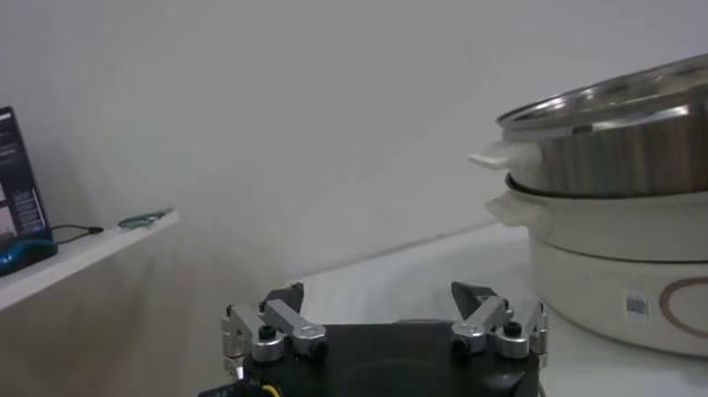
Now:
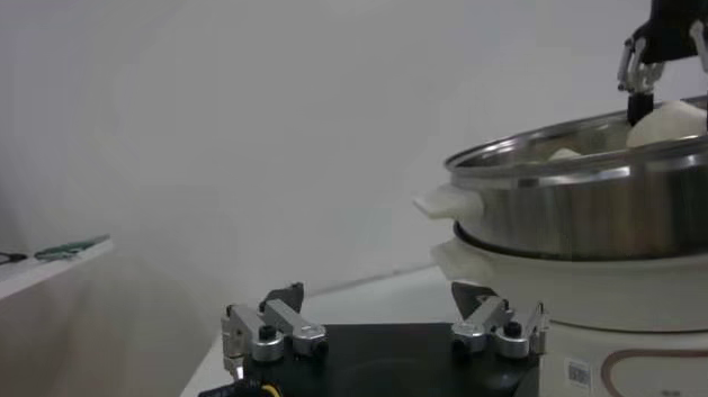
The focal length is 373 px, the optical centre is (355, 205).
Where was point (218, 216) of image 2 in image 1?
[270, 188]
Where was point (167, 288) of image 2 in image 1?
[225, 257]
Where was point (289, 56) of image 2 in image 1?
[332, 31]
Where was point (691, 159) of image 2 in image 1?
out of view
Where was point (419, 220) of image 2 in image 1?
[461, 186]
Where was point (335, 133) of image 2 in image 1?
[378, 104]
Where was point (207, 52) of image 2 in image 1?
[254, 31]
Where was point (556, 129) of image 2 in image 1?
[608, 85]
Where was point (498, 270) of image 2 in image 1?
[555, 215]
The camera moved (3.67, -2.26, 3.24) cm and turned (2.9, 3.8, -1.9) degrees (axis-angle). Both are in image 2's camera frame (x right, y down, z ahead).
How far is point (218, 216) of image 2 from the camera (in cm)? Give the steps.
Same point in image 1: (270, 188)
Lens distortion: small
Corrected for the turn = (270, 188) rotated by (-2.9, -3.8, 1.9) degrees = (244, 203)
Disparity in x = 244 − 218 = 26 px
Pixels from centre = 244 − 355 = -111 px
Depth = (focal length × move right − pixels from centre × move ahead) ÷ disparity = (373 × 3.67 − (-111) × 3.24) ÷ 26 = (1368.91 − (-359.64)) ÷ 26 = 1728.55 ÷ 26 = 66.5 cm
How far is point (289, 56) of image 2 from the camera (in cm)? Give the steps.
Same point in image 1: (332, 31)
Lens distortion: small
Corrected for the turn = (332, 31) rotated by (-2.9, -3.8, 1.9) degrees = (313, 52)
Disparity in x = 313 − 289 = 24 px
Pixels from centre = 313 − 355 = -42 px
Depth = (focal length × move right − pixels from centre × move ahead) ÷ disparity = (373 × 3.67 − (-42) × 3.24) ÷ 24 = (1368.91 − (-136.08)) ÷ 24 = 1504.99 ÷ 24 = 62.7 cm
